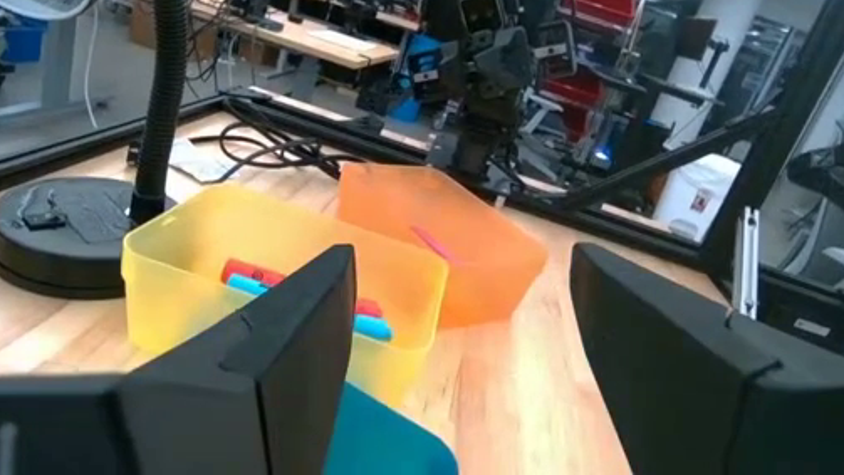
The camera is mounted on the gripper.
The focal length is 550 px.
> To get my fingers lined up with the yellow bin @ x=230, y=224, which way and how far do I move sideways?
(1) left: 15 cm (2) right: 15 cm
(1) left: 15 cm
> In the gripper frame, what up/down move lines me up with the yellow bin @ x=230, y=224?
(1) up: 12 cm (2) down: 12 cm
(2) down: 12 cm
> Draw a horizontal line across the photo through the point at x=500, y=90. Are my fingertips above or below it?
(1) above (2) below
(2) below
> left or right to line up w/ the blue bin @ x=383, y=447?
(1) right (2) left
(2) left
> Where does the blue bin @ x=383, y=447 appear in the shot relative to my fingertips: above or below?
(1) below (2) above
(1) below
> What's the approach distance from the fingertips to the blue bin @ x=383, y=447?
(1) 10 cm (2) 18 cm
(1) 10 cm
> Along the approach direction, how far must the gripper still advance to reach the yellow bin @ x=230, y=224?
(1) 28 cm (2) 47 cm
(1) 28 cm
